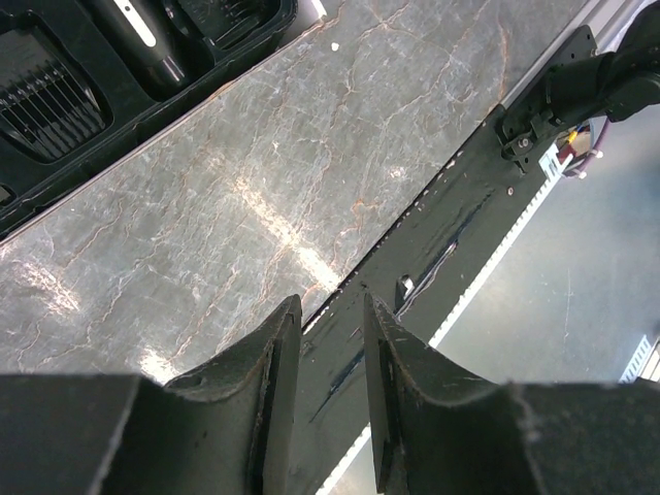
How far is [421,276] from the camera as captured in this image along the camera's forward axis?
39.6 centimetres

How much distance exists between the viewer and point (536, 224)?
1.563 feet

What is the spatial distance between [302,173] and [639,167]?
0.538 metres

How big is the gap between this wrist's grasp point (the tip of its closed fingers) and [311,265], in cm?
19.1

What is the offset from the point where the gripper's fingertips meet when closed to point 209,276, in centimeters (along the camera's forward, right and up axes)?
(14.9, -9.1, -0.2)

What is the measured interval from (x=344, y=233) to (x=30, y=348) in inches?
9.27

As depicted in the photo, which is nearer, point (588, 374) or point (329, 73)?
point (329, 73)

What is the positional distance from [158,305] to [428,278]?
0.247 meters

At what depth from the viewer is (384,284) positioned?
0.376m

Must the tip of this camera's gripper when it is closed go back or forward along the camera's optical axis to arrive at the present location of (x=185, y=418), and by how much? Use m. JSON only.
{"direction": "back", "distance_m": 0.107}

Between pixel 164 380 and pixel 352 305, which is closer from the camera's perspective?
pixel 164 380

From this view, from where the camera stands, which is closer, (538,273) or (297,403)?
(297,403)

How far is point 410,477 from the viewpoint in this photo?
65 mm

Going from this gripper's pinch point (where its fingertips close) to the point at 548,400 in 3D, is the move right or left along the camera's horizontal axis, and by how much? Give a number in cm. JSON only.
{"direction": "right", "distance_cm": 1.9}

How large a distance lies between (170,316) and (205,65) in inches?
6.68

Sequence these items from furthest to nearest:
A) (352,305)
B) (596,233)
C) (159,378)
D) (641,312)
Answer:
(641,312)
(596,233)
(352,305)
(159,378)

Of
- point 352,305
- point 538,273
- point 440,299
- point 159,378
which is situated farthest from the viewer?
point 538,273

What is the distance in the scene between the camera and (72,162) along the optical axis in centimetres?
20.5

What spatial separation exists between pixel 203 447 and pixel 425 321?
37.3 cm

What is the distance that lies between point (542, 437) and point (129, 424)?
3.2cm

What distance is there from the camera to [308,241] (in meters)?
0.335

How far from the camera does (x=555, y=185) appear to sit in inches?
19.18

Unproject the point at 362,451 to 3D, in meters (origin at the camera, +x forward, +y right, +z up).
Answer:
(0.383, 0.025, -0.193)

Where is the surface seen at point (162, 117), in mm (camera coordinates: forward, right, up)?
(226, -98, 74)

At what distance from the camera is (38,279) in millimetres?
247

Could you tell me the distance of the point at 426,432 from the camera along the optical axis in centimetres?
5.2

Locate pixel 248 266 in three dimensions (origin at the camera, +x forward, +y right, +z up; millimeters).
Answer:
(312, -68, -14)
